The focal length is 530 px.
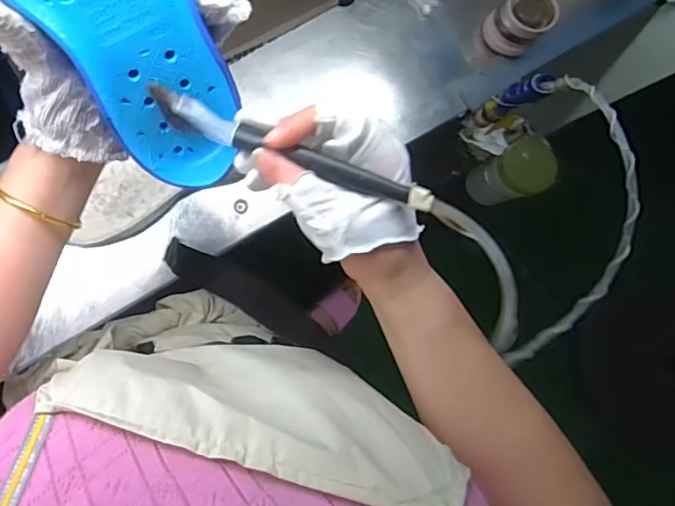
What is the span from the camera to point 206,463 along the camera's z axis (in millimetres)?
251

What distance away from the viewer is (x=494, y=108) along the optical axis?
696mm

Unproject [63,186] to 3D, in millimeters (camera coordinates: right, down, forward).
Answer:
(-172, -41, 306)

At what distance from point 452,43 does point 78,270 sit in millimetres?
722

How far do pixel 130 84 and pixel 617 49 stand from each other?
3.009 feet

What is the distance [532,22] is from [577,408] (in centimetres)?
145.9

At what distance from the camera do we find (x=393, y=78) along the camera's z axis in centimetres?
74.2

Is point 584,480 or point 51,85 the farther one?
point 584,480

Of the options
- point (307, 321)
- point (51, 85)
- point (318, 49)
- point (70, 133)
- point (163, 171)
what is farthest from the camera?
point (318, 49)

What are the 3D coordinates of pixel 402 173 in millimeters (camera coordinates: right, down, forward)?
(33, -46, 299)

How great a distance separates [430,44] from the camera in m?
0.749

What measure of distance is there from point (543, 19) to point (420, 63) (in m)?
0.156

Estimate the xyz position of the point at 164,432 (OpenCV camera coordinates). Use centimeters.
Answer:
(-8.2, 8.2, 25.2)

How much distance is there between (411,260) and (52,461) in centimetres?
20.4

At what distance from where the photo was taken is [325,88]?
69.8 centimetres

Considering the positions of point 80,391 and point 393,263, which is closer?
point 80,391

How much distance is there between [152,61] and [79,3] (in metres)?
0.048

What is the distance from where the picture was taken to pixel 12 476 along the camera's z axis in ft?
0.720

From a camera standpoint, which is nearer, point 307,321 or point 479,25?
point 307,321

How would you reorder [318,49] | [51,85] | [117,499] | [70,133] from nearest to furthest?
[117,499]
[51,85]
[70,133]
[318,49]

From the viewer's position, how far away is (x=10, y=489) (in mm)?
215

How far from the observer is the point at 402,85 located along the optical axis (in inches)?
29.22

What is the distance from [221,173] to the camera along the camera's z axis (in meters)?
0.320
